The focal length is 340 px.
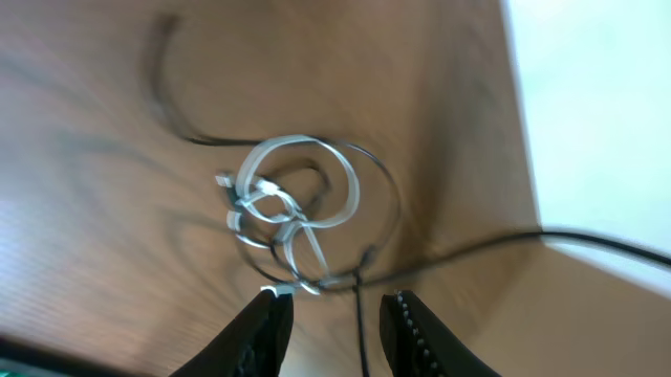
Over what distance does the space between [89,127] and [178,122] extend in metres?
0.070

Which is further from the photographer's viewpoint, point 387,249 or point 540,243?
point 540,243

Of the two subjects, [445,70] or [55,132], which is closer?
[55,132]

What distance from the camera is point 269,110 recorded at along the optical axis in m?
0.370

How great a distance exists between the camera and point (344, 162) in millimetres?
458

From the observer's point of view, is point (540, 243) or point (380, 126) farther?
point (540, 243)

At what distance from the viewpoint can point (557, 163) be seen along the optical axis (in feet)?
2.437

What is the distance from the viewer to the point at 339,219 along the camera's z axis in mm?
489

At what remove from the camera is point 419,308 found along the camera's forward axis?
80mm

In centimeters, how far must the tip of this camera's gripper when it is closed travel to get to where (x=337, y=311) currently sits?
49.3

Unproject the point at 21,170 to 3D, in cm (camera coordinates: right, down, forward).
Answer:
(-24.8, -1.5, 26.4)

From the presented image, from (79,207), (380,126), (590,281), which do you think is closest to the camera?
(79,207)

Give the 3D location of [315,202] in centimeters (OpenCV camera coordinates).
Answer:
(-3.0, 1.8, 45.2)

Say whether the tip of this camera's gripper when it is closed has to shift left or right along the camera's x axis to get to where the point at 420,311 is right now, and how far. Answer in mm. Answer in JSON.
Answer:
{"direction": "right", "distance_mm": 20}

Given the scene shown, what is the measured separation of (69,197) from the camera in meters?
0.288

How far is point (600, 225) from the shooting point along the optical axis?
806 mm

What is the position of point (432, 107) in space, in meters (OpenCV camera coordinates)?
(0.145, -0.126, 0.524)

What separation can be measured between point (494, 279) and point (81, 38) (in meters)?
0.968

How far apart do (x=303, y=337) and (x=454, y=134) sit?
41.6 centimetres

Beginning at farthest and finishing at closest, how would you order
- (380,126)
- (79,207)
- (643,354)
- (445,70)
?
1. (643,354)
2. (445,70)
3. (380,126)
4. (79,207)

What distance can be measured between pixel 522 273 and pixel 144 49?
107.1cm

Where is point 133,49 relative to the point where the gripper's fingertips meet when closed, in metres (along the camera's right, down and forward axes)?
(-0.168, -0.149, 0.185)

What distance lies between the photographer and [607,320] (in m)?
0.836

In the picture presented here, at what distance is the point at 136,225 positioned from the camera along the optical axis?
0.329 meters

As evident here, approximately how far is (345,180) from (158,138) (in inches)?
9.39

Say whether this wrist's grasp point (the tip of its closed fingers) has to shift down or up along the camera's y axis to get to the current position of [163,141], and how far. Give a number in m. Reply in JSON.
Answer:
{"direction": "up", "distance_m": 0.078}

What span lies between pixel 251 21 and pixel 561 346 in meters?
1.005
